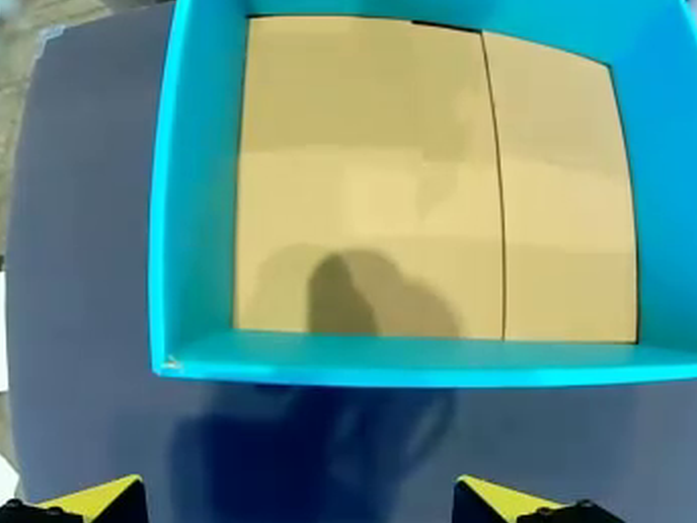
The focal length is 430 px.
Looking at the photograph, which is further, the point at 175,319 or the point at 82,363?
the point at 82,363

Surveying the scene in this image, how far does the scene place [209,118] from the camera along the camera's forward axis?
0.248 metres

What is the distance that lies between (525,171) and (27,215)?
1.475 ft

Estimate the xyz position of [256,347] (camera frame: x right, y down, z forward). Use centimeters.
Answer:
(-5.1, 4.7, 23.0)

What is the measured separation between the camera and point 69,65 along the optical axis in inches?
13.25

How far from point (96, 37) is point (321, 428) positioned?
0.435 meters

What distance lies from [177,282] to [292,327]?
13.4cm

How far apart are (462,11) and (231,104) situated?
8.45 inches

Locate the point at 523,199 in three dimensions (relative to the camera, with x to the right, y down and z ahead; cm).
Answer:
(14.6, -5.5, 33.6)

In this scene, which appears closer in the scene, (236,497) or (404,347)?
(404,347)

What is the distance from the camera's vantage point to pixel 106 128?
0.331 metres

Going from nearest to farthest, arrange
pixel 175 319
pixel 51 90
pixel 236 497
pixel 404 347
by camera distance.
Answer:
pixel 175 319, pixel 404 347, pixel 236 497, pixel 51 90

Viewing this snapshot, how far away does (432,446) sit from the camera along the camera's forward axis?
1.036 ft

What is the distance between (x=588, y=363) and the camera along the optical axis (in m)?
0.208

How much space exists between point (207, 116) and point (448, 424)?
28.4 cm

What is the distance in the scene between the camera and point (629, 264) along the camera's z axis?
13.20 inches

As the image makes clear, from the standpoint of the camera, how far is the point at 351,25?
0.342 meters

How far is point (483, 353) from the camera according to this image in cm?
24.6

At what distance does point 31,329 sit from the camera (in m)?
0.310

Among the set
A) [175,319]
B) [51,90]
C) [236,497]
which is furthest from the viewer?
[51,90]

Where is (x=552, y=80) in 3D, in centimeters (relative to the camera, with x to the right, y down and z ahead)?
(19.4, -17.6, 34.8)

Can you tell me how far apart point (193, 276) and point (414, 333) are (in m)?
0.175

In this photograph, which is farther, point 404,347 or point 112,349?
point 112,349
